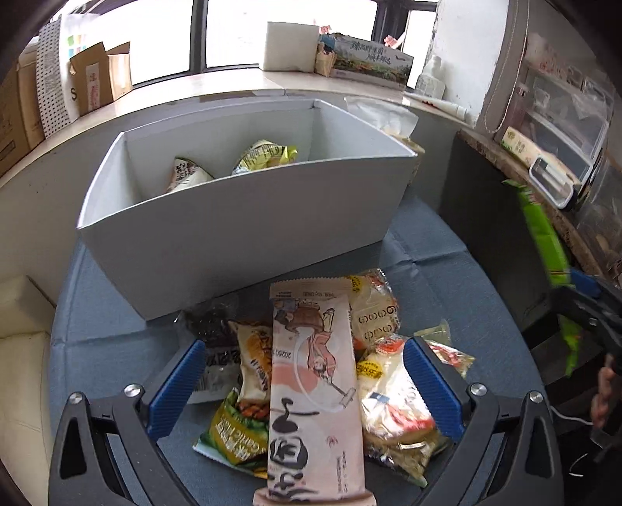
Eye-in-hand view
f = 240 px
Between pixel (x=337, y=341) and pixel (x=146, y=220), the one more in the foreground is pixel (x=146, y=220).
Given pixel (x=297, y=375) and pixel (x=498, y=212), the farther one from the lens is pixel (x=498, y=212).
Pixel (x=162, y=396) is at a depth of 6.3 centimetres.
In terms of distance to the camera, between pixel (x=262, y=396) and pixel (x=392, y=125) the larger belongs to pixel (x=392, y=125).
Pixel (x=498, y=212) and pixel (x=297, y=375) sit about 122.9 centimetres from each other.
